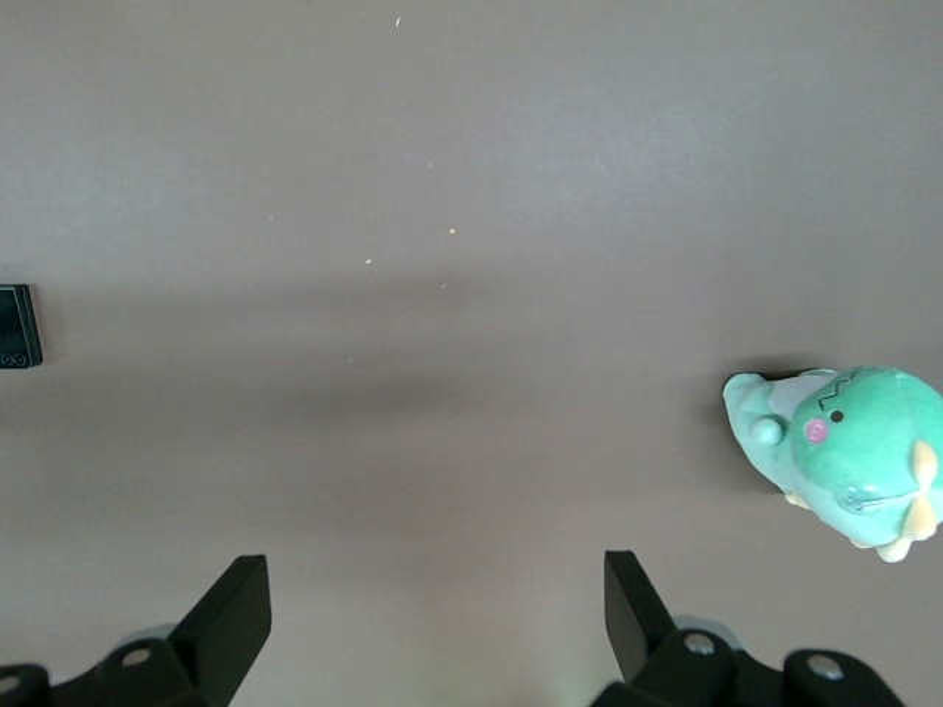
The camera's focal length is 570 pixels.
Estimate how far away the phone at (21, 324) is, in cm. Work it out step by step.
Physical span ≈ 8.5 cm
Edge pixels: (21, 285), (21, 368)
Apparent span = 368 - 285 = 83 px
Depth = focal length × physical span / apparent span = 570 × 8.5 / 83 = 58.4 cm
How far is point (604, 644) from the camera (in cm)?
61.5
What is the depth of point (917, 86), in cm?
45.9
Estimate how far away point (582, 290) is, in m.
0.521
